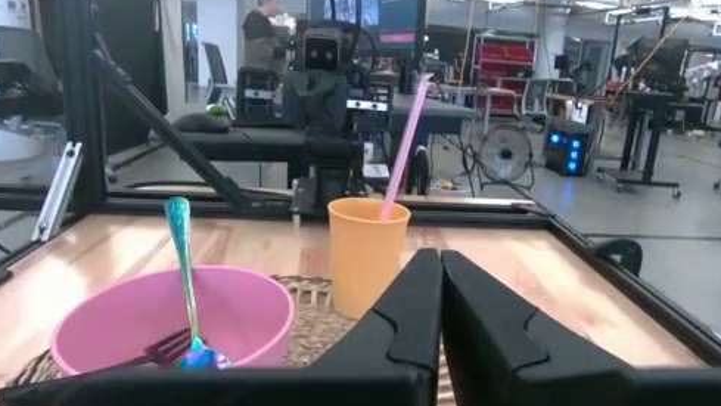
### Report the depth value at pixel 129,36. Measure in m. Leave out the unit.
3.97

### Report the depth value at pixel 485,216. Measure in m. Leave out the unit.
0.81

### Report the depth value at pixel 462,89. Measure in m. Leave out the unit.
5.08

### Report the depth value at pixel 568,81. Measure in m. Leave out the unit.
5.15

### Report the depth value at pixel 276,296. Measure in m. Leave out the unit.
0.38

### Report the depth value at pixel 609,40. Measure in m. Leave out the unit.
5.38

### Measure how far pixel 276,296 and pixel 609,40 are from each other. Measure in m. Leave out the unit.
6.18

